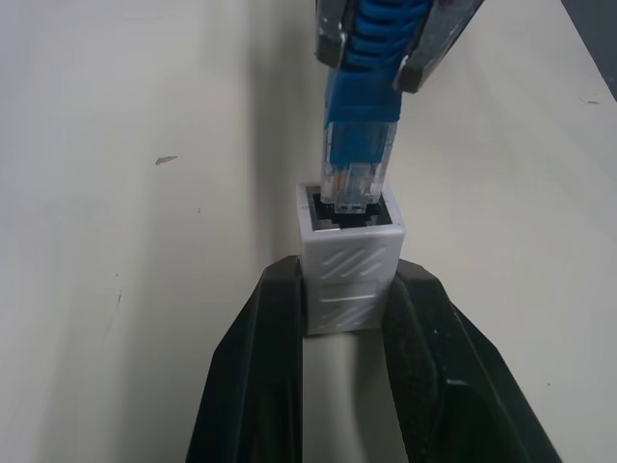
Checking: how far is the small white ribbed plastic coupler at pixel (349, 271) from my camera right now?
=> That's 0.080 m.
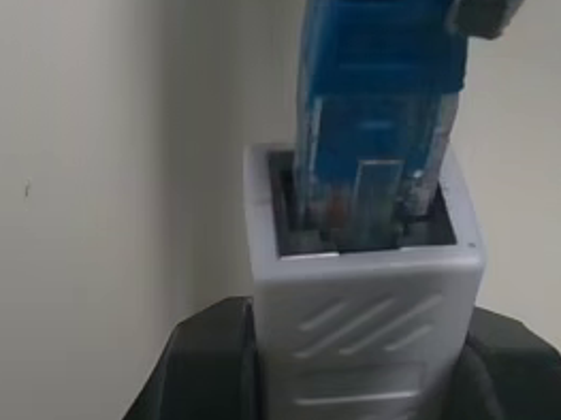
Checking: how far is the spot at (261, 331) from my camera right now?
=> That's 0.077 m.
